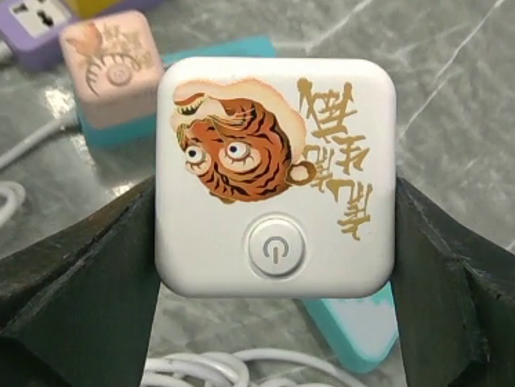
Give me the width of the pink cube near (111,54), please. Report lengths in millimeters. ~55 millimeters
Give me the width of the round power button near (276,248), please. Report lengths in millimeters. ~13 millimeters
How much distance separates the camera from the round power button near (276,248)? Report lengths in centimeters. ~12.2 centimeters
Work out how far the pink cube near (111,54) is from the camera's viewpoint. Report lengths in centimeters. ~34.3 centimeters
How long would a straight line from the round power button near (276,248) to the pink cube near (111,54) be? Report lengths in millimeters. ~257 millimeters
